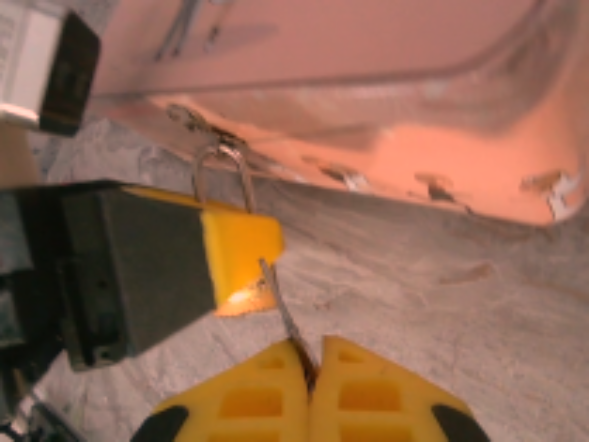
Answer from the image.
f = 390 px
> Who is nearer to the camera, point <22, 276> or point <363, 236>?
Point <22, 276>.
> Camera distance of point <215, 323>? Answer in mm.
280 millimetres.
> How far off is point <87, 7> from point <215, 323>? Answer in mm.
605 millimetres.
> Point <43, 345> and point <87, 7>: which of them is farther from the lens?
Point <87, 7>.
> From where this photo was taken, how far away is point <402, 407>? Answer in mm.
63 millimetres.
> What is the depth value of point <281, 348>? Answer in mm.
87 millimetres.
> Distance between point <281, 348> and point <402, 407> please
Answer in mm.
31 millimetres.
